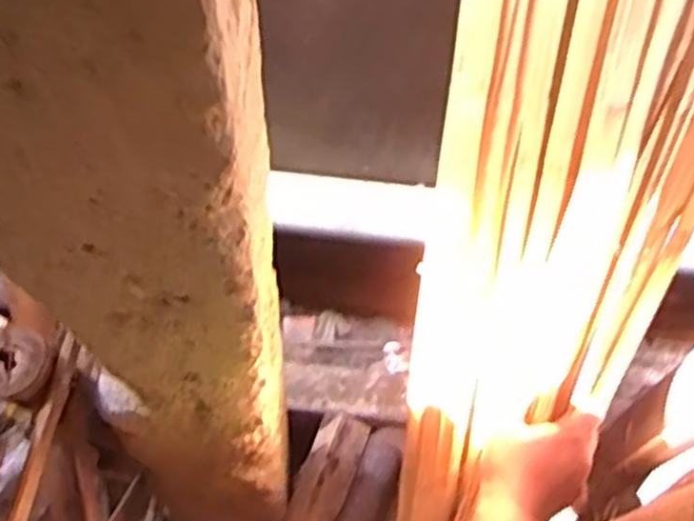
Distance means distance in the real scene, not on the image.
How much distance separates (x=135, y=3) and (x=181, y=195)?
0.12m

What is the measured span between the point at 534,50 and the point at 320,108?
686mm

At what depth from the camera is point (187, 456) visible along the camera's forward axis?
0.75 meters

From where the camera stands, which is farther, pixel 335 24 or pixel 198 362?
pixel 335 24

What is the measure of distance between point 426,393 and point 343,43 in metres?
0.60

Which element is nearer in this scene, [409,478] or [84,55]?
[84,55]

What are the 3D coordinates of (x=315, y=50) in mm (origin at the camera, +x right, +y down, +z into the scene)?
(-50, -327, 1194)

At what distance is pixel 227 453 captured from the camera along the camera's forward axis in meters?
0.74

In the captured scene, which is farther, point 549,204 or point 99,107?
point 549,204

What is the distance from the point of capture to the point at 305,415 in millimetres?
1175

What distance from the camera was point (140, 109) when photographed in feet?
1.01

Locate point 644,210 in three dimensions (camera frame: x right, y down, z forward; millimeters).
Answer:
(233, -40, 615)

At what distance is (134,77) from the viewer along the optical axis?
293 mm

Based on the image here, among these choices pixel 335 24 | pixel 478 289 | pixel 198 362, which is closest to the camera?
pixel 198 362

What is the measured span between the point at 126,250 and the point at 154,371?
19.4 centimetres

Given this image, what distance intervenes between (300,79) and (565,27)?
26.33 inches

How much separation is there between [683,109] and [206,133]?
41.5cm

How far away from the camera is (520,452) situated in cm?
65.9

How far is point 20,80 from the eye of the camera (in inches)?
11.86

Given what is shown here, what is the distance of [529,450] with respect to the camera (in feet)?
2.17

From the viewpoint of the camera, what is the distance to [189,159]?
33.6 cm

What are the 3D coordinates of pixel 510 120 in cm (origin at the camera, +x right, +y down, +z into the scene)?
(14.1, -12.1, 66.9)

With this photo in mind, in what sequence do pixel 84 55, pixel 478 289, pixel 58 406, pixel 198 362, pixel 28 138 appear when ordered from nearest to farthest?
pixel 84 55
pixel 28 138
pixel 198 362
pixel 58 406
pixel 478 289
